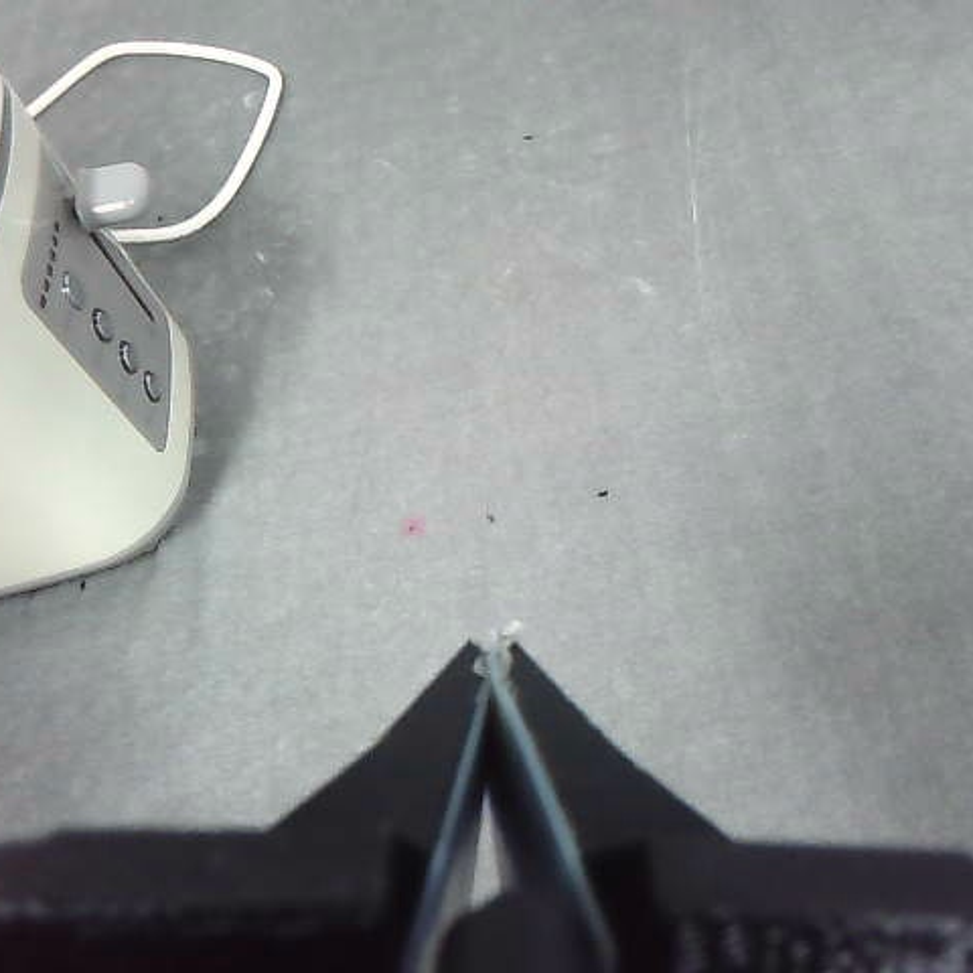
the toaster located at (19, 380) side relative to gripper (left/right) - Left
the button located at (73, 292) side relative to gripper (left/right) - Left
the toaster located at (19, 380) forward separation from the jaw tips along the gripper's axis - 0.199 m
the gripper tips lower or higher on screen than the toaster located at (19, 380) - Lower
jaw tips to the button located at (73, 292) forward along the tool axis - 0.234 m
